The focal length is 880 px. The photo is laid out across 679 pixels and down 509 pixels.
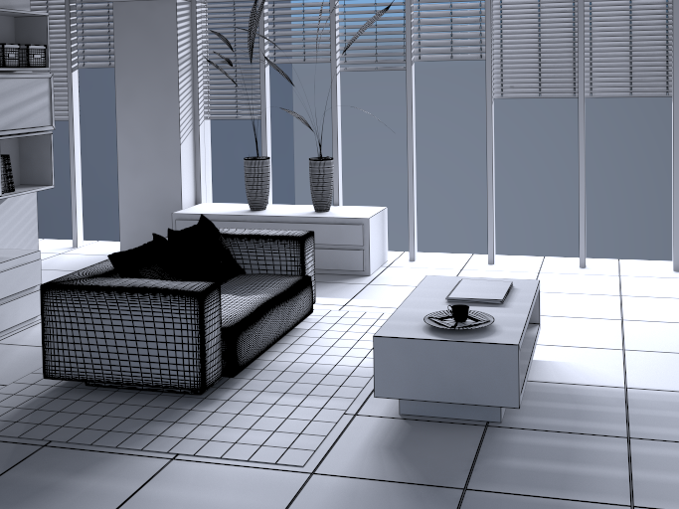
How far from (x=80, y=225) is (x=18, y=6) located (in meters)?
2.56

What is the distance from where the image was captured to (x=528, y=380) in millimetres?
4549

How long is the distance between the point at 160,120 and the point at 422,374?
4.31 meters

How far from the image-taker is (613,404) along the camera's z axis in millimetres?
4203

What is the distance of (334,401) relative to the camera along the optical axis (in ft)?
14.3

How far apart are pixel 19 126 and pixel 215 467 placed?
3260 millimetres

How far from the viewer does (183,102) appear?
7.48m

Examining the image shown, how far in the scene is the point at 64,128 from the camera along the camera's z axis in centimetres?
1403

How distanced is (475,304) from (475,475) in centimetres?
112

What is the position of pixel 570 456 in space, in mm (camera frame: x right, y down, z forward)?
(936, 808, 3683)

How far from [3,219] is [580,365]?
4.07 m

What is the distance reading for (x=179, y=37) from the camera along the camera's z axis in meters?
7.33

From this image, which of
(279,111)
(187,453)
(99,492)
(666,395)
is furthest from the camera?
(279,111)

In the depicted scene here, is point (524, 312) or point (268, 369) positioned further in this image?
point (268, 369)

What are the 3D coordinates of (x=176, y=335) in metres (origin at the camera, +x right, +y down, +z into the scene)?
(-0.77, 0.37, 4.33)

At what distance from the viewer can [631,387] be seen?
4.41 meters

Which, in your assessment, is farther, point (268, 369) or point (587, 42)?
point (587, 42)

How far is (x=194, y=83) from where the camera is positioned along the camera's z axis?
763cm

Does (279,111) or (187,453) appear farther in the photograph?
(279,111)

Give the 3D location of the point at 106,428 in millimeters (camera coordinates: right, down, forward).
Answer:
(-1029, 758, 4131)

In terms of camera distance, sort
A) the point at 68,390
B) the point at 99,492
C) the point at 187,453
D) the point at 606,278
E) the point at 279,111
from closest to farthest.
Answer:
the point at 99,492
the point at 187,453
the point at 68,390
the point at 606,278
the point at 279,111

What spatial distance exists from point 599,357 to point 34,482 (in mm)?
2878

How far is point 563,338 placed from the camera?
5.20m
